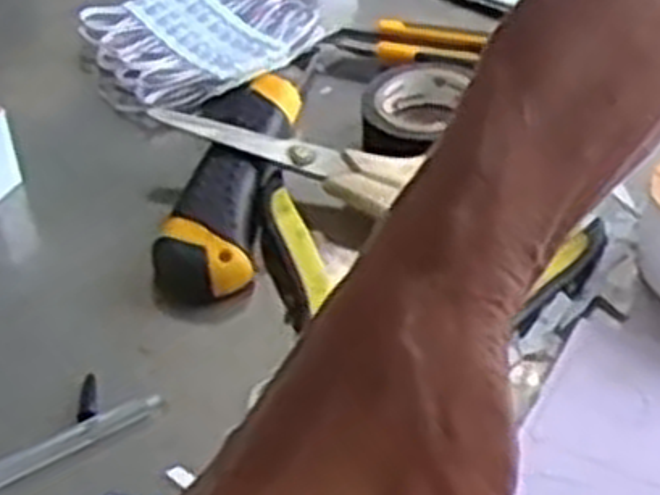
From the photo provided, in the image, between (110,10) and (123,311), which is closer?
(123,311)

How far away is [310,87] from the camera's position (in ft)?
2.019

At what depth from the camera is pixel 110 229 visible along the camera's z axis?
0.549m

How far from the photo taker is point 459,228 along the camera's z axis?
29.3 centimetres

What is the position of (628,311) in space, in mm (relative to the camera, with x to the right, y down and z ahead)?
(117, 25, 505)

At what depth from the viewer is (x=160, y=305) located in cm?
51.4

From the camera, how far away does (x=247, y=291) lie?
51.7 centimetres

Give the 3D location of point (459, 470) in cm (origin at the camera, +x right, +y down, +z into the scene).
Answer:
(2.7, 4.7, 26.7)

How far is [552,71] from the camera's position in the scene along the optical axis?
0.309 metres

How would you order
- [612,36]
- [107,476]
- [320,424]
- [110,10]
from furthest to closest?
[110,10]
[107,476]
[612,36]
[320,424]

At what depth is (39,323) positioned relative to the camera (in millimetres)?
512

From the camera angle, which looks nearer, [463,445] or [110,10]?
[463,445]

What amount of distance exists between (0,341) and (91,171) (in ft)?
0.349

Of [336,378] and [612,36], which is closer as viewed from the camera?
[336,378]

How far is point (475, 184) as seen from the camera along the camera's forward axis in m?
0.298

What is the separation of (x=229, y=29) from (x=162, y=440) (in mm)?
248

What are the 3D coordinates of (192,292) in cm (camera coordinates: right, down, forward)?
(-5.6, 1.9, 51.4)

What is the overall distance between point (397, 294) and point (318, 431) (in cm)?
3.6

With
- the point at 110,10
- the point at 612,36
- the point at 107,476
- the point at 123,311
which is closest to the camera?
the point at 612,36

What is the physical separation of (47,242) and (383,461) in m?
0.318

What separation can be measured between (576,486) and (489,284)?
6.79 inches

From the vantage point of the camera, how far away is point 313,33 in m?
0.642

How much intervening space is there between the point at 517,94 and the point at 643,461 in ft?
0.622
